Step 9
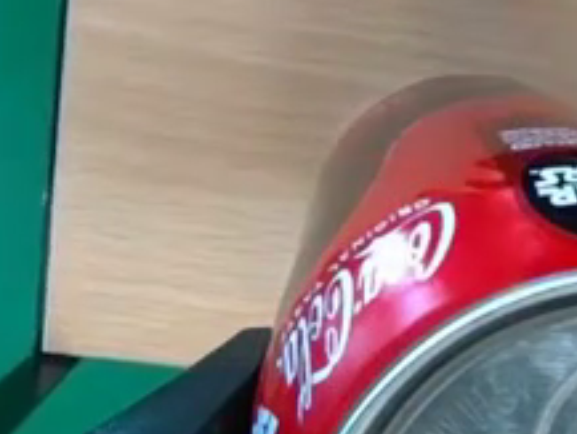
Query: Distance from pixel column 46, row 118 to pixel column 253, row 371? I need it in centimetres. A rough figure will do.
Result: 16 cm.
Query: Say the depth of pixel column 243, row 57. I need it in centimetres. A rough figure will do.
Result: 19 cm.
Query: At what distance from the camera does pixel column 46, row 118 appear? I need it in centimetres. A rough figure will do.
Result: 24 cm.
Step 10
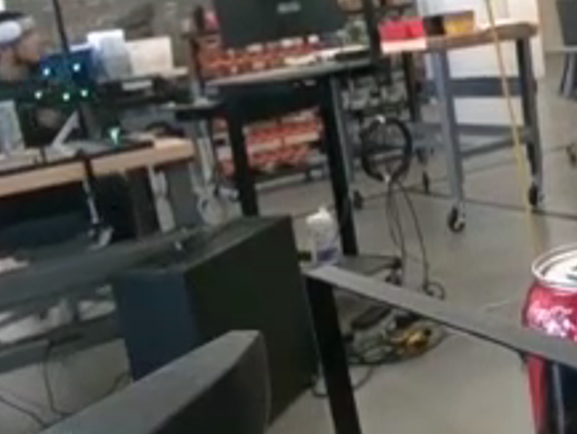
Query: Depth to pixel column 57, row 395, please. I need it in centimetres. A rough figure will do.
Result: 312 cm.
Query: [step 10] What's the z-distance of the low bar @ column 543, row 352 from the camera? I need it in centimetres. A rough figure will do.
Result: 21 cm.
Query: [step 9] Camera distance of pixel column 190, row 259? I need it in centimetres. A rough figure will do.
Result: 20 cm.
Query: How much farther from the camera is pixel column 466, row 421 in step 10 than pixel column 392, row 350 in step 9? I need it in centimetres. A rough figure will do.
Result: 219 cm.
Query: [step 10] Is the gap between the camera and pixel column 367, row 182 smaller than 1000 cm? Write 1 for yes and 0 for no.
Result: 1
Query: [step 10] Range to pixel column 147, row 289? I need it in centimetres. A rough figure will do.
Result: 251 cm.
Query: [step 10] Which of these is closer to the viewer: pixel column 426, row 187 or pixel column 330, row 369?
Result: Pixel column 330, row 369.
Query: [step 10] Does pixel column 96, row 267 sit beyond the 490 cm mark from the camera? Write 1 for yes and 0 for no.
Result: 0
